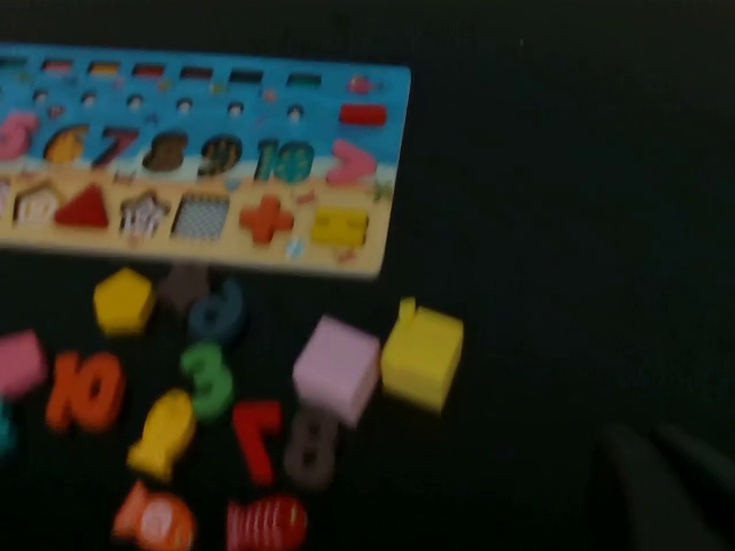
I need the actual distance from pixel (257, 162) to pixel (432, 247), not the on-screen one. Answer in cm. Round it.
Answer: about 15 cm
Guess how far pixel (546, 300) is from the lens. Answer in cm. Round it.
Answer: about 44 cm
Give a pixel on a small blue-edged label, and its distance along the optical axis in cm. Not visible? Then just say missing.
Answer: missing
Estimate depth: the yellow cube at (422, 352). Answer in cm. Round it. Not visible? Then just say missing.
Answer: about 38 cm
